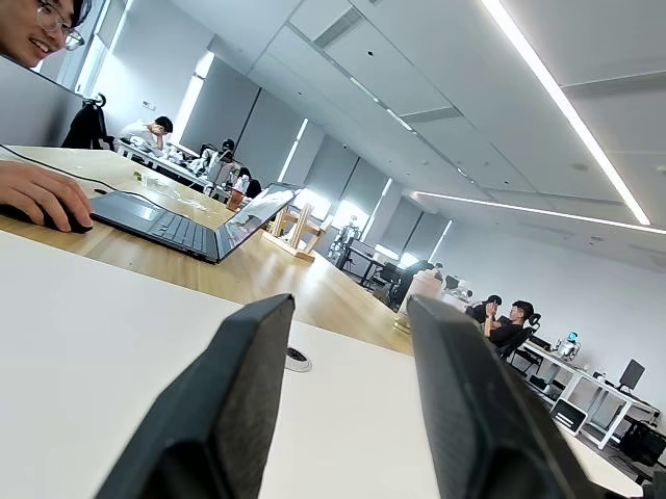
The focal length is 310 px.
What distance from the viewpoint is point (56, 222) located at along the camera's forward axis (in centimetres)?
39.4

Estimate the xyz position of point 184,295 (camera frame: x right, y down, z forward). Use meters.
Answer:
(-0.186, 0.029, 0.374)

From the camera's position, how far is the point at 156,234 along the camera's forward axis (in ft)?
1.762

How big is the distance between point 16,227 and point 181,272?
176mm

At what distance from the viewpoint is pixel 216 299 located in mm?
404

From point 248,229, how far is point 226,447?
649 mm

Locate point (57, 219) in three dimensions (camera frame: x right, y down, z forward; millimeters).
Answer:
(-354, -65, 393)

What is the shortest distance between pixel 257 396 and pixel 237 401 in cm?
1.0

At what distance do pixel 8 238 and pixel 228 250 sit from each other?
335 millimetres

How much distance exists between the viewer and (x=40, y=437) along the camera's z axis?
160mm

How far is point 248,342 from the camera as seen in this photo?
67mm

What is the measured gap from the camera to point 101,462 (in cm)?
16.2

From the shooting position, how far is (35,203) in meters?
0.386

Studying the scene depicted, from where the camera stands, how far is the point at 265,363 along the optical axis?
2.99 inches

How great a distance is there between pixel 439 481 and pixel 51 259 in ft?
1.276

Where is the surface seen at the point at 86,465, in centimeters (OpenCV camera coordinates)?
(-13.1, 10.0, 16.0)

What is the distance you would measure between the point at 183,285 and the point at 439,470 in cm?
41.4

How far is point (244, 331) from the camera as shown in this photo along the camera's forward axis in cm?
7.0
